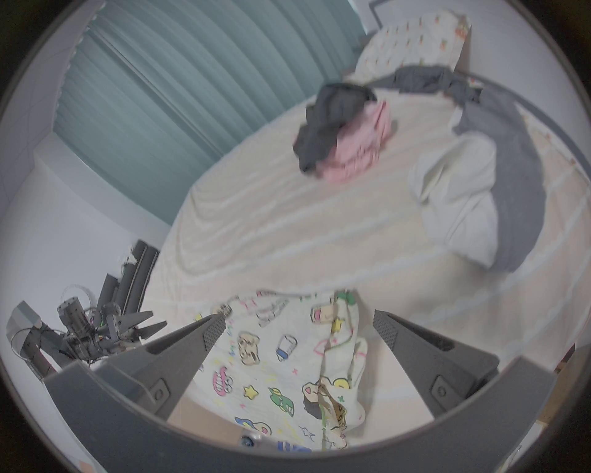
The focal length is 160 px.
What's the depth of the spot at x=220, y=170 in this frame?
Depth: 39.2 in.

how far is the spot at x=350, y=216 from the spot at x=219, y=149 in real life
Just about 65.6 in.

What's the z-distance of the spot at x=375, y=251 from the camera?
8.6 in, roughly.

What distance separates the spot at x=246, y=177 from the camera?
25.0 in or so.

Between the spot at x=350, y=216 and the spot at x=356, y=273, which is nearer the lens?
It's the spot at x=356, y=273.

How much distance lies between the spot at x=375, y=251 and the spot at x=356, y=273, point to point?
About 1.7 in, straight-line.

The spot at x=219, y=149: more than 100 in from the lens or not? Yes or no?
No.

